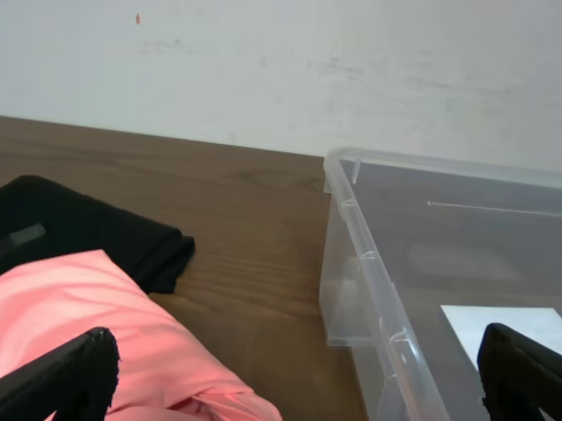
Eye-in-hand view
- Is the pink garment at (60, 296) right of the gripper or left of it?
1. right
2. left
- 2
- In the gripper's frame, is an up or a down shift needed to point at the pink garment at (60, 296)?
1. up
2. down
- 2
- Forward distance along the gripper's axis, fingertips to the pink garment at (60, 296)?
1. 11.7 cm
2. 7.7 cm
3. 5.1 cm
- 1
